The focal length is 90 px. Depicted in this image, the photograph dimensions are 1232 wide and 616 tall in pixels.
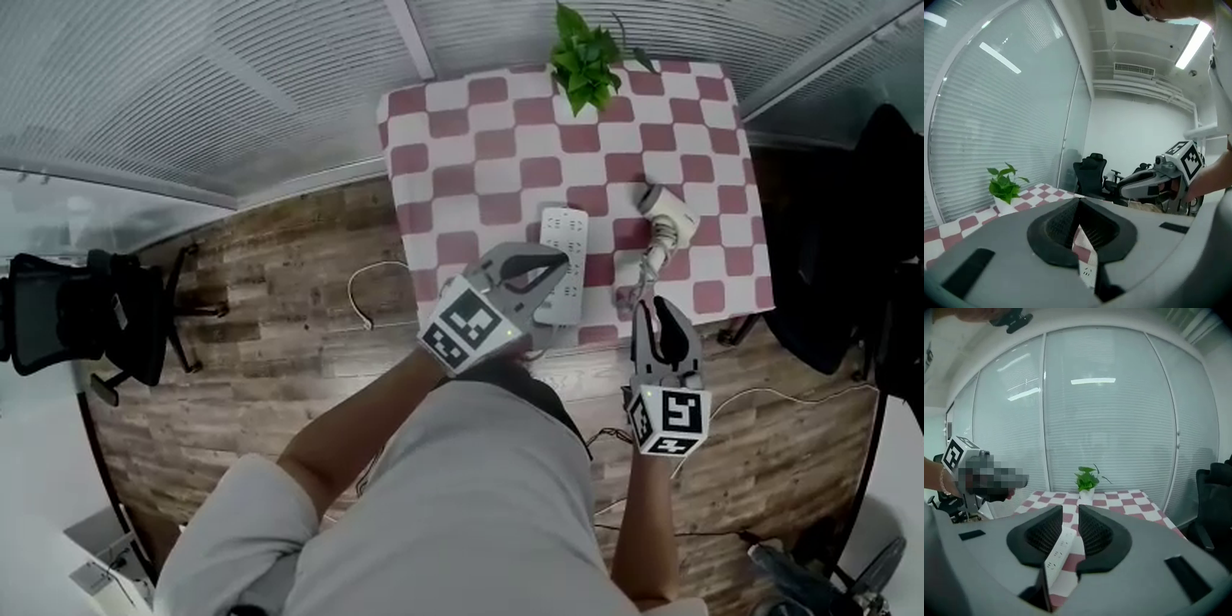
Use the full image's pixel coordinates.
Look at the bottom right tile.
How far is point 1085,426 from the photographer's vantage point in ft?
2.025

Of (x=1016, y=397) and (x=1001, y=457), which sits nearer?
(x=1016, y=397)

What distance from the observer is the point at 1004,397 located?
1.971 feet

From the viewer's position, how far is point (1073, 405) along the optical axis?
591mm

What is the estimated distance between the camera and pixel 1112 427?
1.962 ft

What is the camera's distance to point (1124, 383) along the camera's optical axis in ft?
1.679

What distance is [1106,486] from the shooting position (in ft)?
2.251

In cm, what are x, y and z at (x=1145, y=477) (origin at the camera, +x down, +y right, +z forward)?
(12.4, 54.5, 63.9)

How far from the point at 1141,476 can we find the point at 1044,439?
31.93 inches

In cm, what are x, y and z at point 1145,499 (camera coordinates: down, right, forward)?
(24.1, 43.8, 49.8)

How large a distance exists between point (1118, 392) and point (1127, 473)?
60.8 cm

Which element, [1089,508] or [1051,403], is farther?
[1051,403]

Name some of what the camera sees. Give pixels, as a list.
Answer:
- strip (1059, 549)

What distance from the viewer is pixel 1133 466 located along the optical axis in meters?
0.636

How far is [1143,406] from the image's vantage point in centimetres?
53.2

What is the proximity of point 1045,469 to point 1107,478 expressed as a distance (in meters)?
0.485

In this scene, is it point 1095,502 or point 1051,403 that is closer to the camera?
point 1095,502

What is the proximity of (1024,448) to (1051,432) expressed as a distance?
0.276 meters
